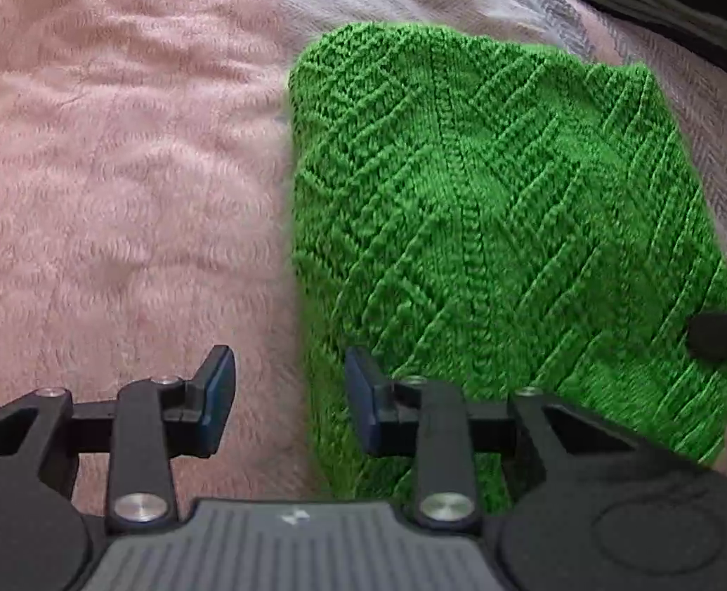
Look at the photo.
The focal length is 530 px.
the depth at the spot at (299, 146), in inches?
9.4 in

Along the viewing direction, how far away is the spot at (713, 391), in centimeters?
18.6 cm

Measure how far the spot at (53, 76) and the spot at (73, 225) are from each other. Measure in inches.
5.2 in

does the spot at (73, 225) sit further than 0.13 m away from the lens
yes

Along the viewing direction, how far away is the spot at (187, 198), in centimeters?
25.7 cm

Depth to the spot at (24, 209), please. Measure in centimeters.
23.3 cm

